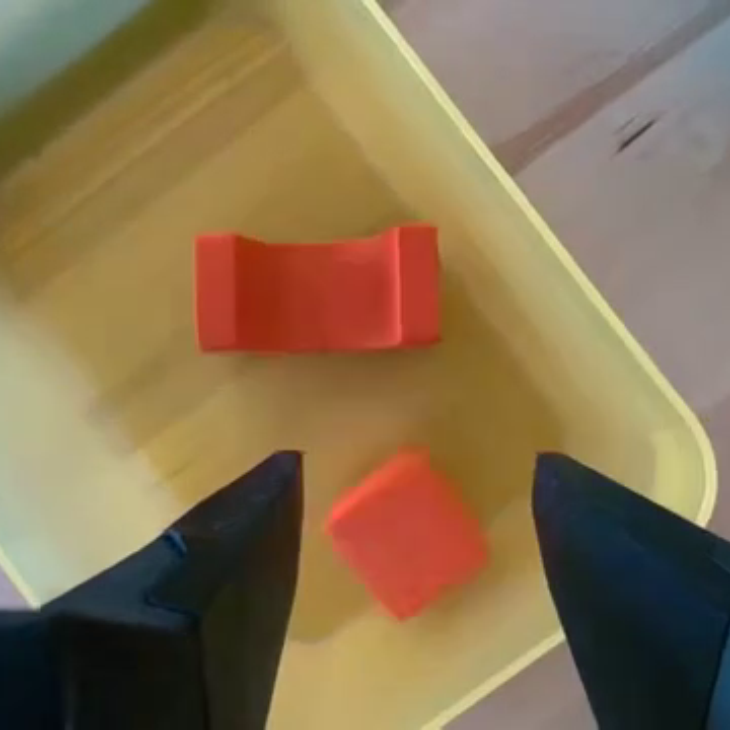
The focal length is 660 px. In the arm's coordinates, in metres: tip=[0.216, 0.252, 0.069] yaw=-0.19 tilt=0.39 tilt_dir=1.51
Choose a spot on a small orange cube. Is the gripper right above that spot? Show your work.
Small orange cube: pixel (402, 528)
Spot straight below the gripper: (421, 448)
Error right in the picture ~ -0.006 m
Error up in the picture ~ -0.018 m
Picture right, in the arm's axes = (cos(yaw), sin(yaw)) = (cos(-0.19), sin(-0.19)) = (0.982, -0.189)
Picture up, in the arm's axes = (-sin(yaw), cos(yaw)) = (0.189, 0.982)
Move = error right * picture right + error up * picture up = -0.006 * (0.982, -0.189) + (-0.018) * (0.189, 0.982) = (-0.009, -0.017) m
New position = tip + move = (0.216, 0.252) + (-0.009, -0.017) = (0.207, 0.235) m
Length of the move = sqrt((-0.009)**2 + (-0.017)**2) = 0.019 m
Lined up (within 0.02 m)? 0.019 < 0.02, so yes
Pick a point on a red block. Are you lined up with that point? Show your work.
Red block: pixel (290, 297)
Spot straight below the gripper: (421, 448)
Error right in the picture ~ -0.033 m
Error up in the picture ~ 0.040 m
Picture right, in the arm's axes = (cos(yaw), sin(yaw)) = (cos(-0.19), sin(-0.19)) = (0.982, -0.189)
Picture up, in the arm's axes = (-sin(yaw), cos(yaw)) = (0.189, 0.982)
Move = error right * picture right + error up * picture up = -0.033 * (0.982, -0.189) + 0.040 * (0.189, 0.982) = (-0.025, 0.046) m
New position = tip + move = (0.216, 0.252) + (-0.025, 0.046) = (0.191, 0.298) m
Length of the move = sqrt((-0.025)**2 + 0.046**2) = 0.052 m
Lined up (within 0.02 m)? 0.052 >= 0.02, so no
